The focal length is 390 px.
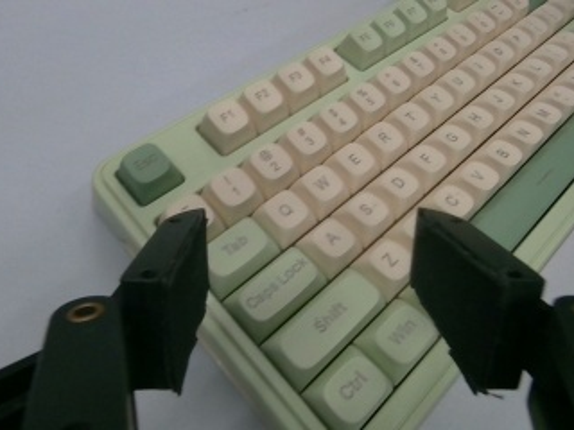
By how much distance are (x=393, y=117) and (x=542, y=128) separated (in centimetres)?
6.8

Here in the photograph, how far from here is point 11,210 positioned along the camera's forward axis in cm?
16.8

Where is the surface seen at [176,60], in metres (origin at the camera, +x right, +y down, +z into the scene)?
(-0.067, -0.094, 0.232)

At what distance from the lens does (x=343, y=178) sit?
154 millimetres

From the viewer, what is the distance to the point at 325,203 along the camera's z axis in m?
0.146

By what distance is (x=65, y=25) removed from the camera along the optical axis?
24.4 centimetres

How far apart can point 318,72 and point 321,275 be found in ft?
0.314

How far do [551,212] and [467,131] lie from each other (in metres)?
0.047

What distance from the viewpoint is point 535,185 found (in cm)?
16.1

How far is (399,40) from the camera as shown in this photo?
200 mm

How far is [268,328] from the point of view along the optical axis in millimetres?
122

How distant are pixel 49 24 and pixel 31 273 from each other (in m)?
0.180

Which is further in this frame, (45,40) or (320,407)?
(45,40)

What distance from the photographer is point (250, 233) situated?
0.134 meters

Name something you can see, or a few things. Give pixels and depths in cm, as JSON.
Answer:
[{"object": "keyboard", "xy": [390, 153], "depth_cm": 16.2}]

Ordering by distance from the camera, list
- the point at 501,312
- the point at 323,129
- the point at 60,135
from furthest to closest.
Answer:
the point at 60,135 → the point at 323,129 → the point at 501,312

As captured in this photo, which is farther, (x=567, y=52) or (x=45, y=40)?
(x=45, y=40)

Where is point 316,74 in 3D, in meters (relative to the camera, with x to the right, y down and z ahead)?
(0.013, -0.064, 0.177)
